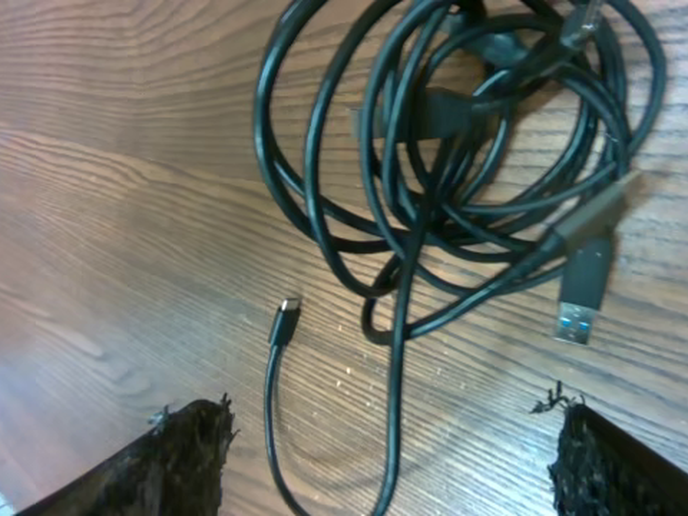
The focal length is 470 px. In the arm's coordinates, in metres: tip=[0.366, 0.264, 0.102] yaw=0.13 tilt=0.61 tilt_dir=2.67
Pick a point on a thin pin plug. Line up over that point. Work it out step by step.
Thin pin plug: pixel (290, 308)
Going straight down, the gripper lands at: (534, 319)
Gap right in the image: about -0.130 m
Gap up in the image: about -0.009 m (as if seen from straight overhead; perspective puts the point's pixel above the landing spot)
Image right, in the arm's axes = (cos(yaw), sin(yaw)) = (cos(0.13), sin(0.13)) = (0.992, 0.130)
Image up, in the arm's axes = (-sin(yaw), cos(yaw)) = (-0.130, 0.992)
Move = gap right * image right + gap up * image up = -0.130 * (0.992, 0.130) + (-0.009) * (-0.130, 0.992) = (-0.128, -0.026) m
New position = tip + move = (0.366, 0.264) + (-0.128, -0.026) = (0.238, 0.238) m
Distance to move = sqrt((-0.128)^2 + (-0.026)^2) = 0.131 m
Lined up before moving (within 0.02 m)? 0.131 >= 0.02, so no
